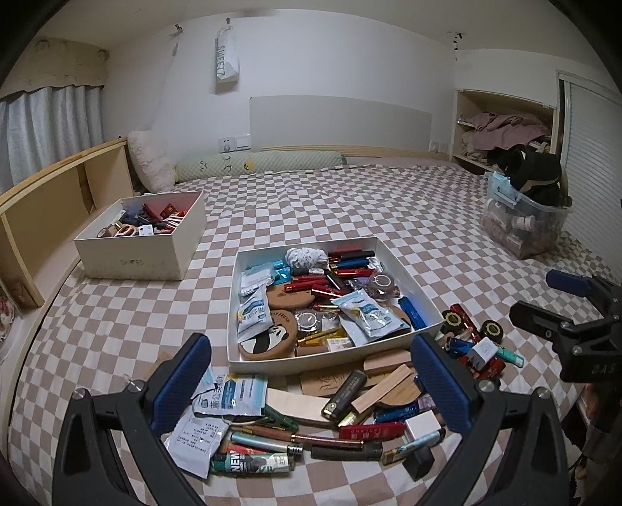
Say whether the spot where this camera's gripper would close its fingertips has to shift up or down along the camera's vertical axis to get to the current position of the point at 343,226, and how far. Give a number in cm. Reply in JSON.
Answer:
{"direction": "up", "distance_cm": 14.8}

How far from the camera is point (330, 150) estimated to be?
1265 mm

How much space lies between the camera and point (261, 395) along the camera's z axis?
0.254m

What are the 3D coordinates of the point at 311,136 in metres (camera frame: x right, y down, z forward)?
(0.012, -0.732, 1.198)

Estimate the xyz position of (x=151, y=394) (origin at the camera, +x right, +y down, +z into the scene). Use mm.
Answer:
(-56, 45, 63)

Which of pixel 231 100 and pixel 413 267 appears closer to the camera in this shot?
pixel 413 267

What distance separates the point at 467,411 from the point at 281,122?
1361 mm

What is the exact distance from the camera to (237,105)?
1.002m

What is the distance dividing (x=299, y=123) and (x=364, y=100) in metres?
0.419

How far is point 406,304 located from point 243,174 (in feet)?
3.340

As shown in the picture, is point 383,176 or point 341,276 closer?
point 341,276

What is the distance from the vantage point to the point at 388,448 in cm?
21.1

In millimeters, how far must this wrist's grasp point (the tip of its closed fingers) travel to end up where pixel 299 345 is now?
204

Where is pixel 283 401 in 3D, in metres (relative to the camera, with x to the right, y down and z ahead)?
(-0.031, 0.164, 0.261)

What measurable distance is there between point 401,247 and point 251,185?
693mm

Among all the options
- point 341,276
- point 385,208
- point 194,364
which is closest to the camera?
point 194,364

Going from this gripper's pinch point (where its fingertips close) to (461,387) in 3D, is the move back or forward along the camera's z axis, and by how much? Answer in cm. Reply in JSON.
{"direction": "back", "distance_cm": 6.6}

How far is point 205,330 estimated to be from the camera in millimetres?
365

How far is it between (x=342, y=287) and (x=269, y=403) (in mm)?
239

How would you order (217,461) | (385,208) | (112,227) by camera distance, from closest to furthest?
(217,461), (112,227), (385,208)

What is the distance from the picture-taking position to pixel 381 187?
0.936m

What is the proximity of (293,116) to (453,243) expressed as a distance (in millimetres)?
1034

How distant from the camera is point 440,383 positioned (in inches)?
3.06

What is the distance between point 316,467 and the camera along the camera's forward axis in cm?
19.6

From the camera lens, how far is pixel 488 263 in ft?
1.672

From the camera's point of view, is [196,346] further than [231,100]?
No

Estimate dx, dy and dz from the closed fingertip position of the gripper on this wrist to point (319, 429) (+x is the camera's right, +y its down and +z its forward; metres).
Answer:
(0.013, 0.159, 0.109)
